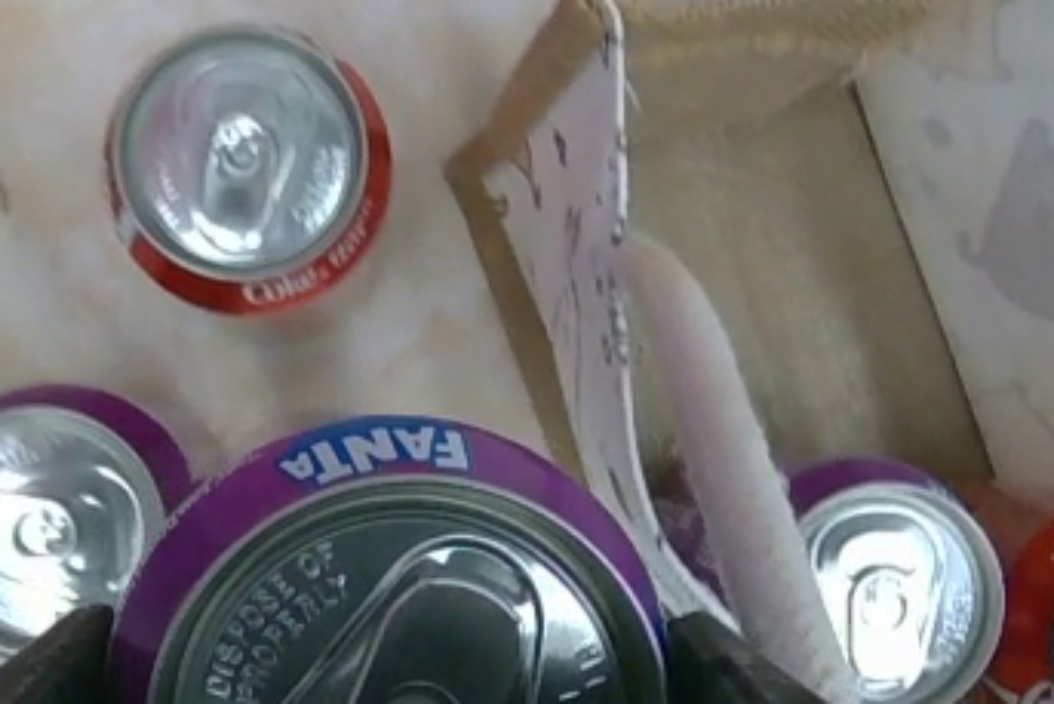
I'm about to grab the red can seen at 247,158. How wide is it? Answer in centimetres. 6.1 centimetres
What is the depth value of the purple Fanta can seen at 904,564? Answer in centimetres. 26.4 centimetres
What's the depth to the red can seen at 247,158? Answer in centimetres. 25.6 centimetres
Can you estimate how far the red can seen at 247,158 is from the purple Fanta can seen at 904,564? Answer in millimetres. 169 millimetres
